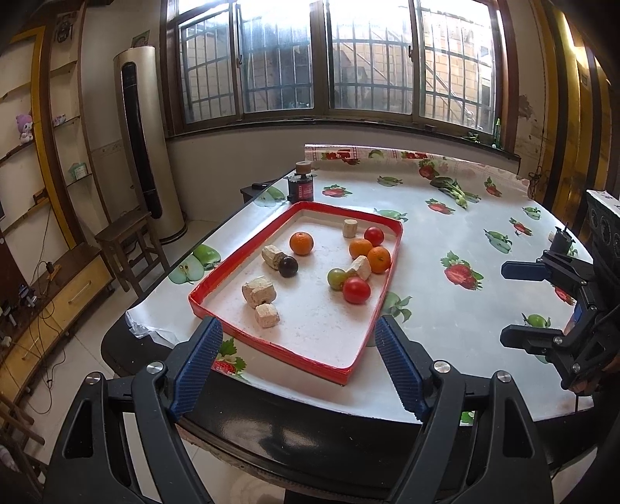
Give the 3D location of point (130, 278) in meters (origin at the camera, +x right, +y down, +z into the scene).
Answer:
(-1.047, 0.154, 1.228)

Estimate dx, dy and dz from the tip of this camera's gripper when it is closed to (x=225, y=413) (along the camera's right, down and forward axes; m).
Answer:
(-0.064, 0.106, 0.041)

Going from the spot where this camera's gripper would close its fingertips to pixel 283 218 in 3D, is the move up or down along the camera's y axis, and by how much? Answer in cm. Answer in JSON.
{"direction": "up", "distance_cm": 10.0}

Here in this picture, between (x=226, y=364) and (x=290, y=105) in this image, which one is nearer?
(x=226, y=364)

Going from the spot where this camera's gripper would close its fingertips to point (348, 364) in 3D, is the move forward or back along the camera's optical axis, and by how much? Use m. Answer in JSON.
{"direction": "forward", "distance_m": 0.084}

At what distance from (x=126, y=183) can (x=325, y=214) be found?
1.999 m

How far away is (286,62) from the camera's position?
4.405 feet

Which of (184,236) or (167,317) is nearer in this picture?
(167,317)

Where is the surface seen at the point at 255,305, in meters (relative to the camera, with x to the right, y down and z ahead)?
(-0.048, 0.059, 0.267)

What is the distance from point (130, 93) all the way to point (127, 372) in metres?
1.935

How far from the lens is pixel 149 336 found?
0.234 metres

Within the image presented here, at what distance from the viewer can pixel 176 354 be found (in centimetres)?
7.8

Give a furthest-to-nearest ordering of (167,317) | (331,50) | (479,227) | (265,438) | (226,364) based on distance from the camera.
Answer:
(331,50), (479,227), (167,317), (226,364), (265,438)

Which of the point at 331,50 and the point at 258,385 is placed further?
the point at 331,50

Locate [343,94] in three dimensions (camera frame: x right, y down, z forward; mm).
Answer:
(315, -1114, 1370)

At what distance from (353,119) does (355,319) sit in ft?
4.620

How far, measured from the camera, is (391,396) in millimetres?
182

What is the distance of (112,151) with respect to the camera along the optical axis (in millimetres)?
1413

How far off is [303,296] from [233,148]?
167.5 centimetres

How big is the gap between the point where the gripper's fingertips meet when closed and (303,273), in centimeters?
20.3

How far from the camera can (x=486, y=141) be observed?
106.2 cm

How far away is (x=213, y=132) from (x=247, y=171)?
0.438 m

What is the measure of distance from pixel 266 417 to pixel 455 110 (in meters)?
1.876

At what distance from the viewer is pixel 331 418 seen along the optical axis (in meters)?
0.165

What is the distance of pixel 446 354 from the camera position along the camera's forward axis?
0.208 metres

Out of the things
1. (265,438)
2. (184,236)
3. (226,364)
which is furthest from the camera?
(184,236)

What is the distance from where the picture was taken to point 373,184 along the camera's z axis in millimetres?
630
